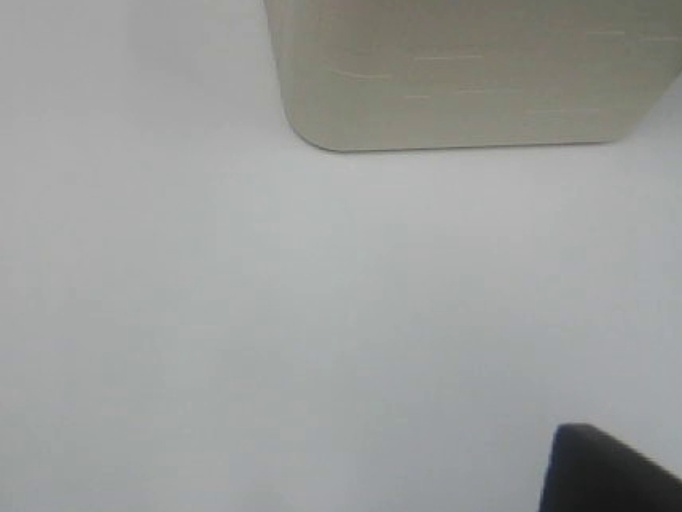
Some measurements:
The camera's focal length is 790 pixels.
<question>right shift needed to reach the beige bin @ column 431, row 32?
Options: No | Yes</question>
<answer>Yes</answer>
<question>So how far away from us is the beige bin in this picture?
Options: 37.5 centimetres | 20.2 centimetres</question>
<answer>37.5 centimetres</answer>
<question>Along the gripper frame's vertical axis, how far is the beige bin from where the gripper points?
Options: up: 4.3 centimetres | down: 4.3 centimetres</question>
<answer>up: 4.3 centimetres</answer>
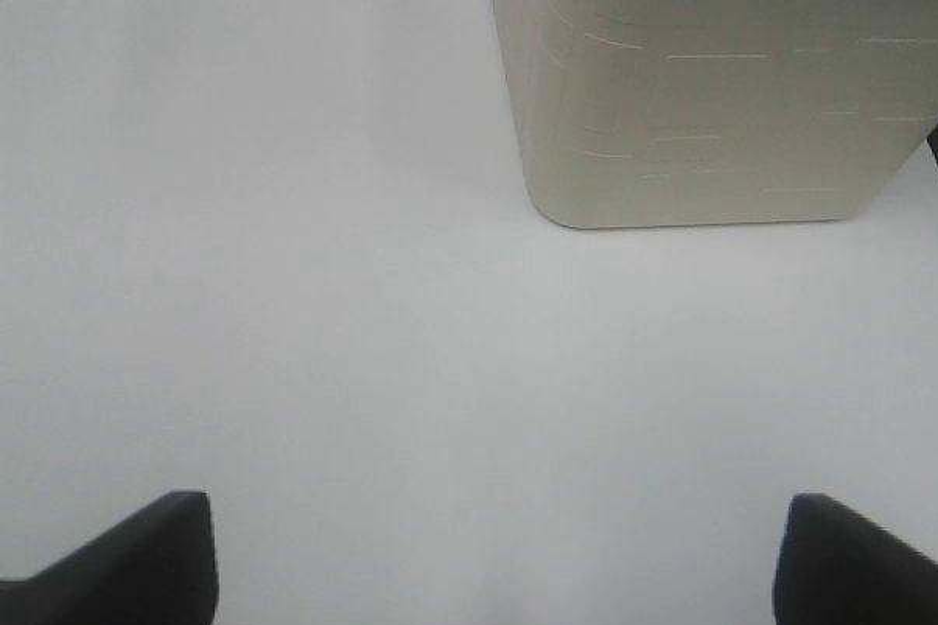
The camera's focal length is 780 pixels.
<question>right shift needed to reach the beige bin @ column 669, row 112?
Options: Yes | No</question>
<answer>Yes</answer>
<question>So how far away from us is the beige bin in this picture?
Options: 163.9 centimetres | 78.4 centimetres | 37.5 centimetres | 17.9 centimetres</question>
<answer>37.5 centimetres</answer>
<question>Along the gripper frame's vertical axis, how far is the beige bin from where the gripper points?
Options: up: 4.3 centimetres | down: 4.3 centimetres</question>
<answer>up: 4.3 centimetres</answer>
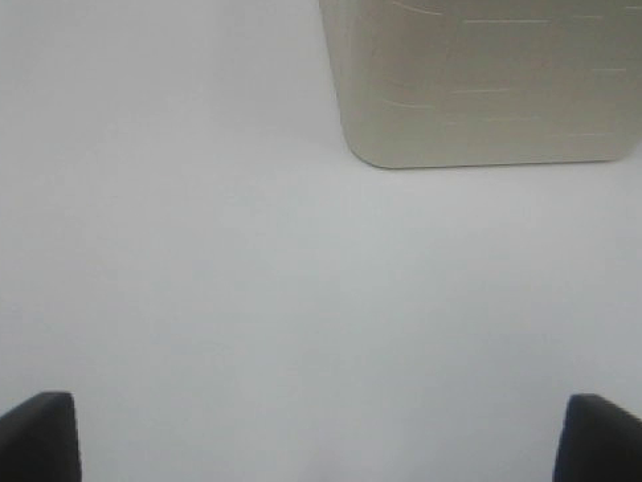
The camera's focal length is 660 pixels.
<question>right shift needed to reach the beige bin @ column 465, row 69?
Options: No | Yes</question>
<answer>Yes</answer>
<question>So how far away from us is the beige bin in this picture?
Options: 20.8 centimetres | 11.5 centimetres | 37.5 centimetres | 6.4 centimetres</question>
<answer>37.5 centimetres</answer>
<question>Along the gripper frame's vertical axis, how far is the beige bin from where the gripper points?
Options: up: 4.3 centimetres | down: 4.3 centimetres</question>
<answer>up: 4.3 centimetres</answer>
